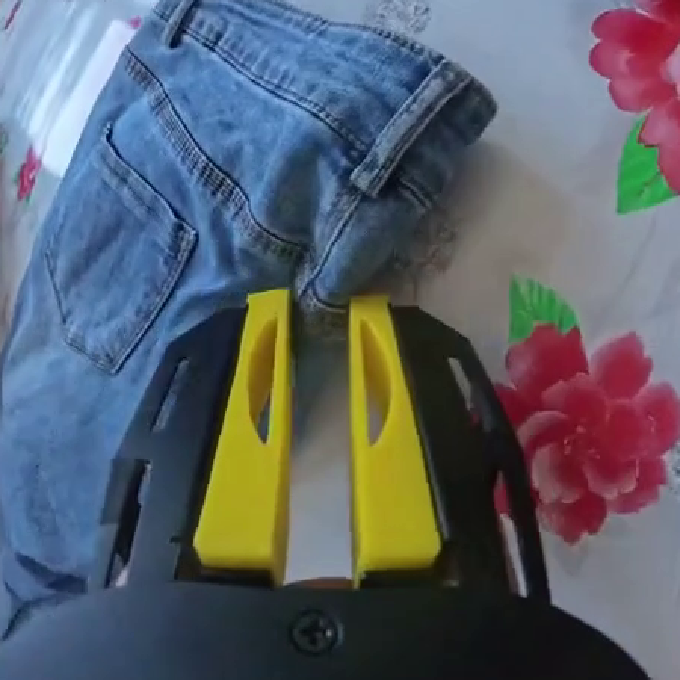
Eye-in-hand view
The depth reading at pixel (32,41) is 446 millimeters.
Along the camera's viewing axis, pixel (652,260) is 127 millimeters out.
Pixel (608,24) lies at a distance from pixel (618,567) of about 212 millimeters.
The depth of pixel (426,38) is 165 millimeters.
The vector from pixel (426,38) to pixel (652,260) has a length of 138 millimeters.
